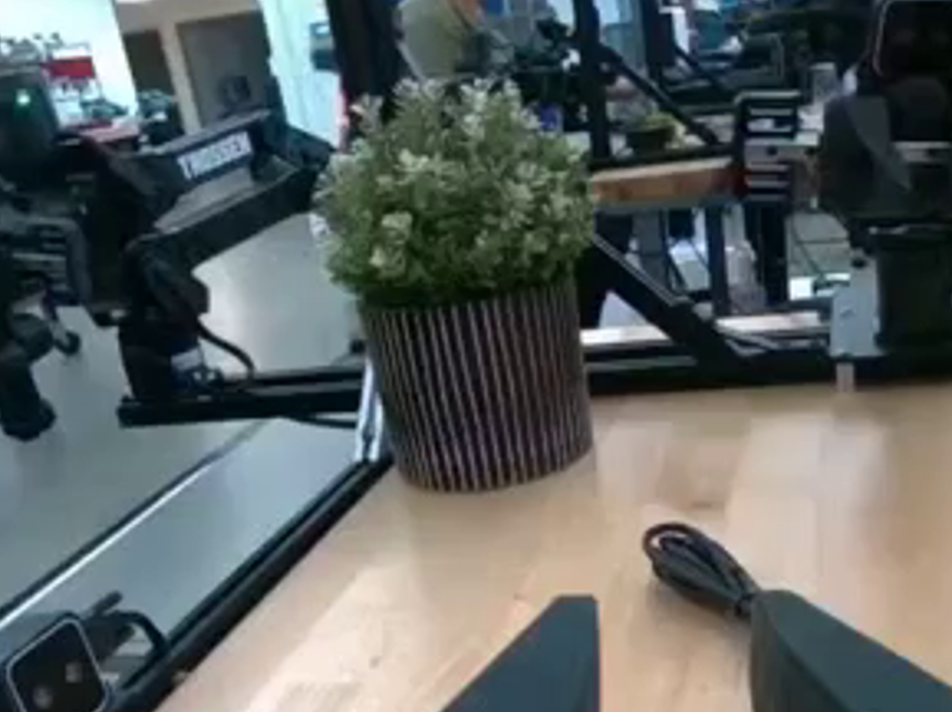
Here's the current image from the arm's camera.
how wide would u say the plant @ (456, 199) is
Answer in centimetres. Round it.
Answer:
about 14 cm
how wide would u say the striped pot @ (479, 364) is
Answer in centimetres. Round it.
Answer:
about 12 cm
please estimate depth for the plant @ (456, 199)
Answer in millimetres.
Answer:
about 563 mm
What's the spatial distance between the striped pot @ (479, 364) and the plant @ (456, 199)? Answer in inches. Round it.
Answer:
about 4 in
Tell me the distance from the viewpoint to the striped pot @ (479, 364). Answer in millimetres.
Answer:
about 592 mm
